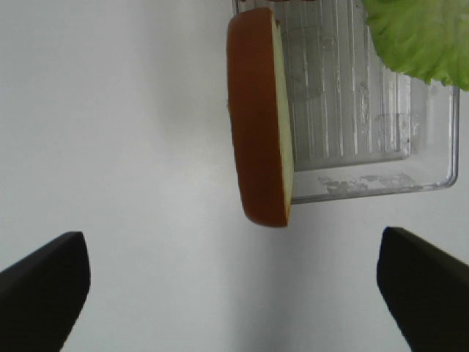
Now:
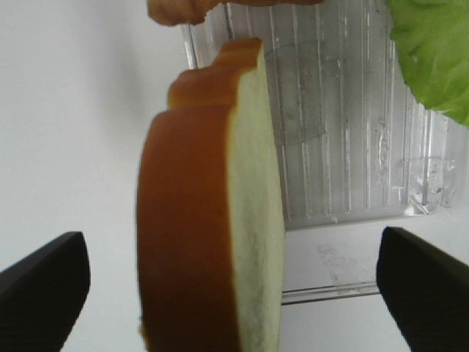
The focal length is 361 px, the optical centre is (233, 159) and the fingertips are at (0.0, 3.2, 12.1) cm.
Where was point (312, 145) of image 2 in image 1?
[314, 102]
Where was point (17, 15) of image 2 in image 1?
out of view
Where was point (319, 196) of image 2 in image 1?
[319, 143]
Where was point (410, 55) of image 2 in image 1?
[380, 34]
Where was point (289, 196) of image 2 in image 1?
[297, 143]
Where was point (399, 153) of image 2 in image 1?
[377, 110]
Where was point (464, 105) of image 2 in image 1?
[416, 63]
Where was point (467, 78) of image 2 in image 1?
[417, 45]
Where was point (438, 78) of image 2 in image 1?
[399, 48]
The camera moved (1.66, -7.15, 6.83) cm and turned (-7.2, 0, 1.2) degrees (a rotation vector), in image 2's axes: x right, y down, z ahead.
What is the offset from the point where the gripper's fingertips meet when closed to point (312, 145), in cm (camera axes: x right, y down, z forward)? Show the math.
Match in image 1: (314, 102)
Lens distortion: small
Without the rotation = (314, 102) rotated by (7.2, 0, -1.2) degrees = (315, 53)
Parallax in y = 53 - 145 = -92 px
Pixels from centre = 53 - 159 = -106 px
Depth = (focal length * move down - pixels from centre * move ahead) / parallax = (361 * (-7.15) - (-106) * 6.83) / (-92) = (-2581.15 - (-723.98)) / (-92) = -1857.17 / (-92) = 20.2 cm
Right of the camera = (x - centre x) * depth / focal length = (312 - 233) * 20.2 / 361 = 4.4 cm
Down from the camera = (y - centre y) * depth / focal length = (145 - 159) * 20.2 / 361 = -0.8 cm
From the fingertips = (right, down, depth) - fingertips = (4.4, -0.8, 20.2) - (0.0, 3.2, 12.1) = (4.4, -4.0, 8.1) cm
Is that point where the fingertips would close? no
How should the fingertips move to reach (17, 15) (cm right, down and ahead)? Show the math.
Match in image 1: out of view, so can't triangulate
Estimated depth ~ 17.5 cm
Right of the camera ~ -10.3 cm
Down from the camera ~ -6.9 cm
From the fingertips = (right, down, depth) - fingertips = (-10.3, -6.9, 17.5) - (0.0, 3.2, 12.1) = (-10.3, -10.1, 5.4) cm
Is that point where the fingertips would close? no
